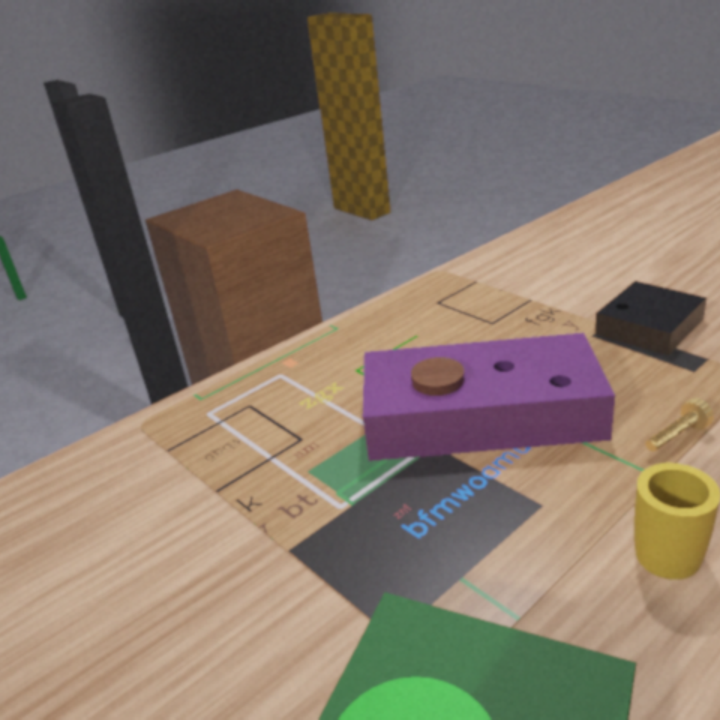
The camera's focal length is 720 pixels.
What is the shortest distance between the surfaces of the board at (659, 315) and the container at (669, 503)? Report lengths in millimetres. 177 mm
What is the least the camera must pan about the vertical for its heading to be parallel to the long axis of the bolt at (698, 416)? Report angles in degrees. 59 degrees
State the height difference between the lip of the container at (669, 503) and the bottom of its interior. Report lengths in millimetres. 37 mm
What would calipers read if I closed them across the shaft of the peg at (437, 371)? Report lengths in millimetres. 34 mm
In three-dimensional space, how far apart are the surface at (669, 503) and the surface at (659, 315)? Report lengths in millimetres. 207 mm
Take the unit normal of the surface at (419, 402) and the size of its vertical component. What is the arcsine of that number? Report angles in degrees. 89 degrees
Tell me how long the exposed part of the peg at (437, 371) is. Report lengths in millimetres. 8 mm
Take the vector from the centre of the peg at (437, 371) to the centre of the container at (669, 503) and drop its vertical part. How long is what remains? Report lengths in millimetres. 165 mm
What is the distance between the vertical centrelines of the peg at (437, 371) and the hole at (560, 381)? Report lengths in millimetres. 76 mm
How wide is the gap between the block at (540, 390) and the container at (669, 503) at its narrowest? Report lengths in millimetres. 75 mm
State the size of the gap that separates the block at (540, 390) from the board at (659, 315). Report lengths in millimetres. 55 mm
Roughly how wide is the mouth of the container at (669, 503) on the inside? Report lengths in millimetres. 28 mm
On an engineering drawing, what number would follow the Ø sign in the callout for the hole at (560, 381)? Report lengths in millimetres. 14 mm
